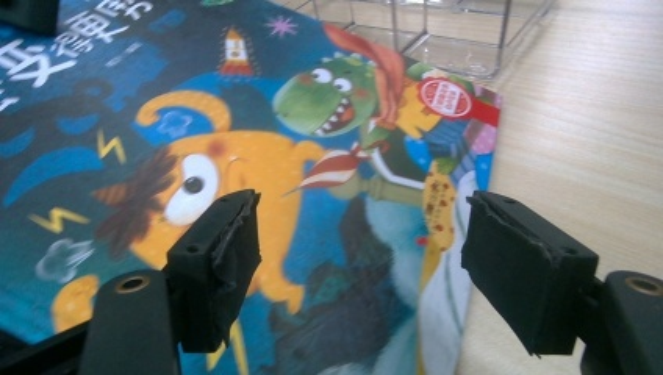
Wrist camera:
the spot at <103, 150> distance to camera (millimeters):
154
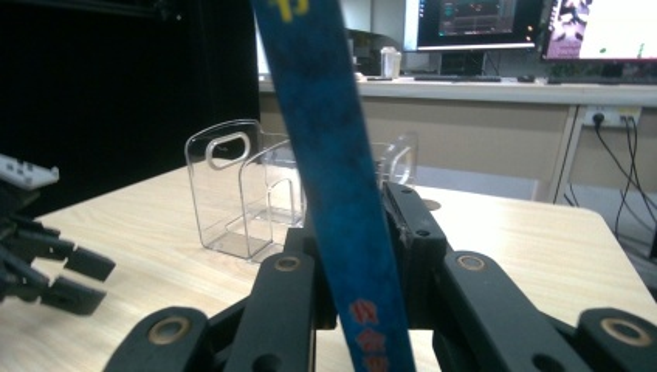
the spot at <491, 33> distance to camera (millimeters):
1739
